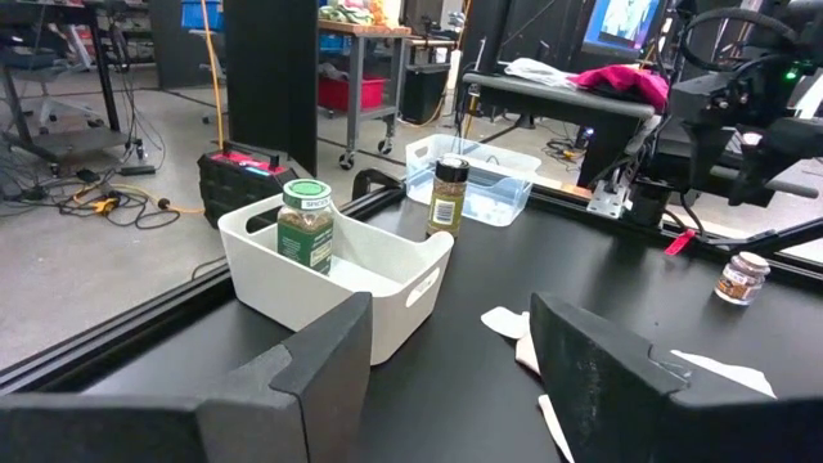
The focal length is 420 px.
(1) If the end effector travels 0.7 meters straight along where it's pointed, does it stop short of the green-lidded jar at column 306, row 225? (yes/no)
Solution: No
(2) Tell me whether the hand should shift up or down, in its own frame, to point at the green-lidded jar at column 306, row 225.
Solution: Down
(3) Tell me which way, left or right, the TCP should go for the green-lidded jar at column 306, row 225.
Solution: Left
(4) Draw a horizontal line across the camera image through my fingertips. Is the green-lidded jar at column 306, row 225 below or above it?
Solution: Above
